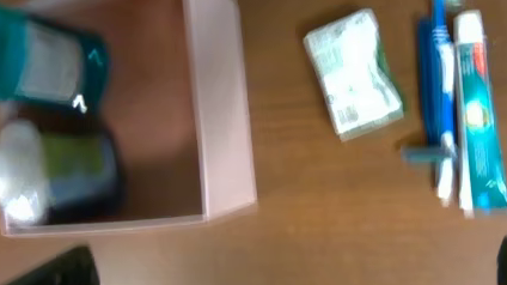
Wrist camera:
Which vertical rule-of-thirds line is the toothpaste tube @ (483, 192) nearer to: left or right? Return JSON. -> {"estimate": "right"}
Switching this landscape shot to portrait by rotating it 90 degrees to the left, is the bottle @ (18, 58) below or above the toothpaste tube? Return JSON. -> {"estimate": "below"}
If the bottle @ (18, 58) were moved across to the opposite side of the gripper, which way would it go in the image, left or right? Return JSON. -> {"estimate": "right"}
